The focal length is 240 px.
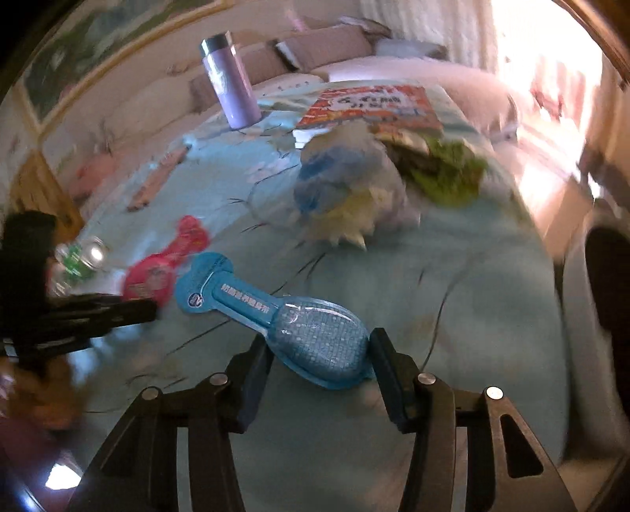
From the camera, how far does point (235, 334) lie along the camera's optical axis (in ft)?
0.487

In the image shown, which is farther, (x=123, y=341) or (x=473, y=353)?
(x=123, y=341)

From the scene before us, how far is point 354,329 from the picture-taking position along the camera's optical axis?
112 mm

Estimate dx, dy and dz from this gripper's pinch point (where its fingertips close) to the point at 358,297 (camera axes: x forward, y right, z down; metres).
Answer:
(0.016, 0.023, -0.020)

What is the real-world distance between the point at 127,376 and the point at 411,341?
0.720 ft

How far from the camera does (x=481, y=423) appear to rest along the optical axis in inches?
2.08

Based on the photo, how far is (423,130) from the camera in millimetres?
193

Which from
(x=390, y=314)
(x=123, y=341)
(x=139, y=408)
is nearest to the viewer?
(x=139, y=408)

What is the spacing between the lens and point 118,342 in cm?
16.5

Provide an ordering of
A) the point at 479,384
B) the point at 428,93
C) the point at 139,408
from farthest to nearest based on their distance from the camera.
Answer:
the point at 428,93, the point at 479,384, the point at 139,408

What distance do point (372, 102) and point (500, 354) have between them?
305 mm

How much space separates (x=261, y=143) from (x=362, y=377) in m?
0.307

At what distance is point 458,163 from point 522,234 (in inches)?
3.18

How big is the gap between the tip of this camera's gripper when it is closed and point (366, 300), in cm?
3.5

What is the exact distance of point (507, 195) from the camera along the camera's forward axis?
154 millimetres

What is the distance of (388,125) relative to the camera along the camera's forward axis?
20.2 centimetres

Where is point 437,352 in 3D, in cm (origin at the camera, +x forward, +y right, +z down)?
(11.3, 6.3, 4.4)

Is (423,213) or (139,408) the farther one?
(423,213)

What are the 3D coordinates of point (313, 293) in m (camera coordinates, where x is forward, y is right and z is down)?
(0.154, -0.004, 0.015)

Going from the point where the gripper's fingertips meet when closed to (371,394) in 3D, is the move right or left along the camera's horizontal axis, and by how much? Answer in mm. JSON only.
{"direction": "right", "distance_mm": 26}

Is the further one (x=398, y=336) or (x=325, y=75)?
(x=325, y=75)

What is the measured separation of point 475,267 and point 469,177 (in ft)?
0.285

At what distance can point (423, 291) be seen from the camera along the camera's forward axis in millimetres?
135

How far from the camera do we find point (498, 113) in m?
0.724

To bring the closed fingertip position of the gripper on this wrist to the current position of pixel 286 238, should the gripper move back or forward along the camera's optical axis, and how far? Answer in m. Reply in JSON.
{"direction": "forward", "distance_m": 0.057}

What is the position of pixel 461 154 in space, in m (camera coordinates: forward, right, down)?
(0.169, 0.126, -0.102)

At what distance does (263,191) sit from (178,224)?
0.107 metres
